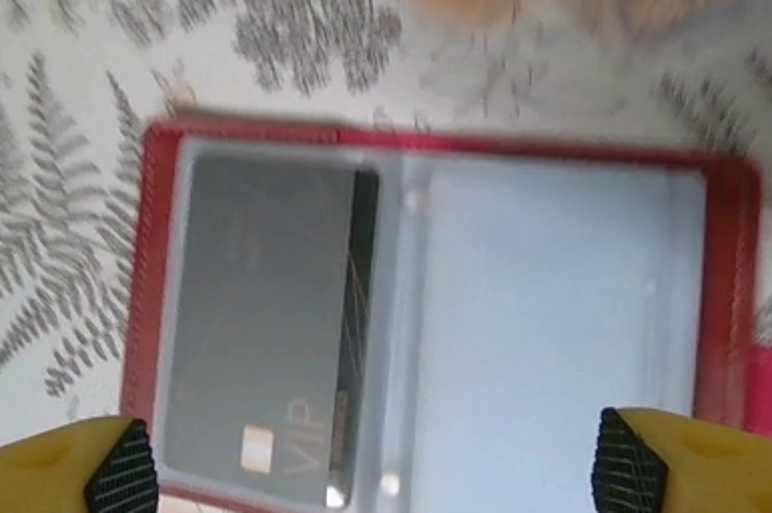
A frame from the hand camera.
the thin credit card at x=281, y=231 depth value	8.1 in
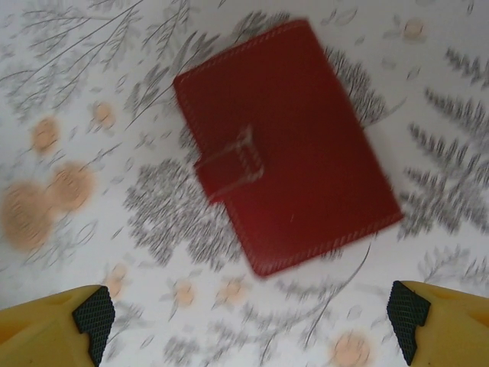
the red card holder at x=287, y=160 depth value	5.2 in
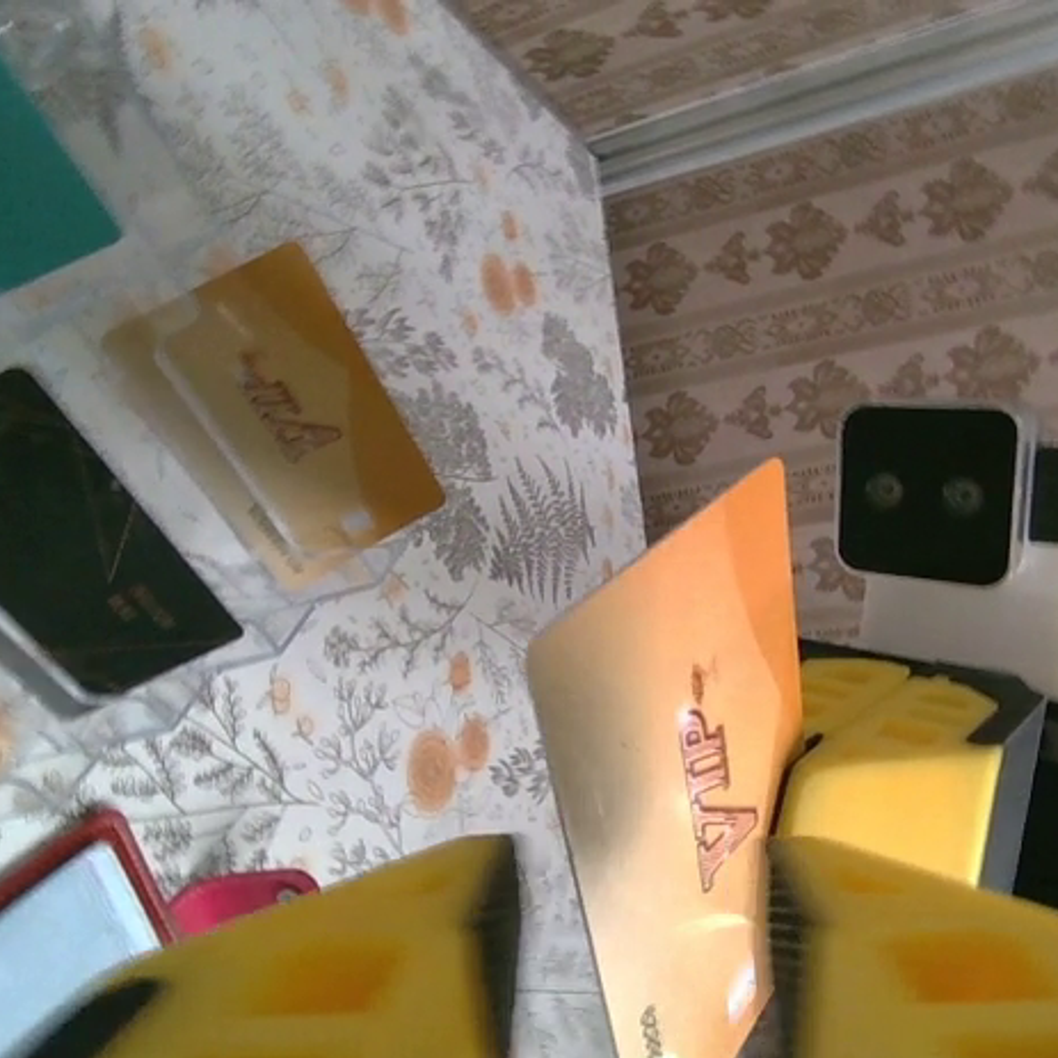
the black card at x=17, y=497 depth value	8.0 in
